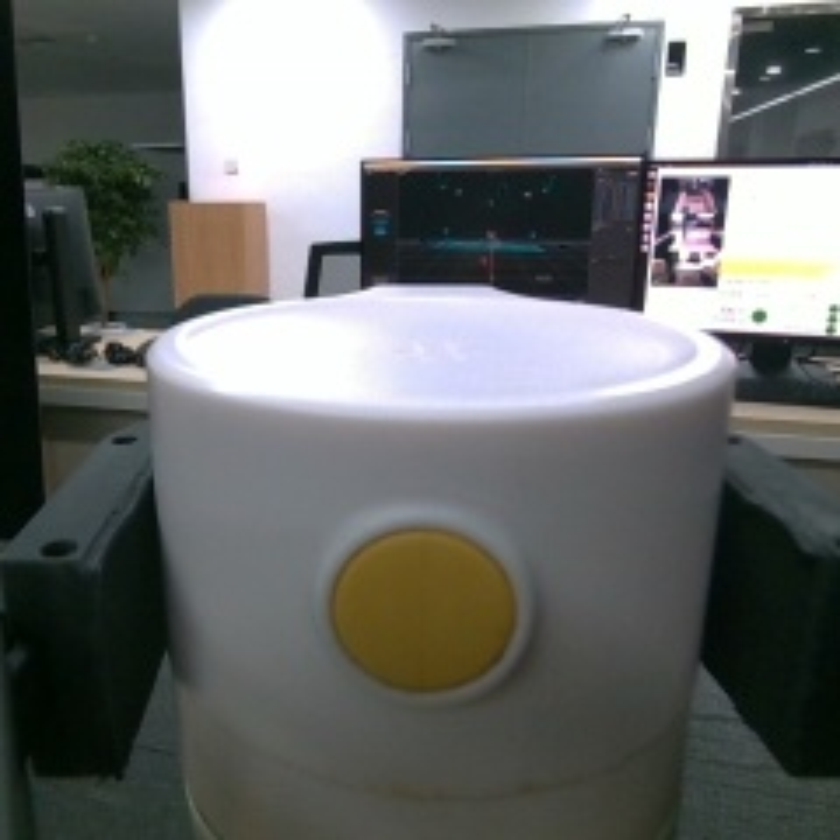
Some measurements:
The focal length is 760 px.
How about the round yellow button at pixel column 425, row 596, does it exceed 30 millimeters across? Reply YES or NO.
NO

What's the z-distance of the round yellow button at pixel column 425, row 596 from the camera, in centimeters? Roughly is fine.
approximately 6 centimeters

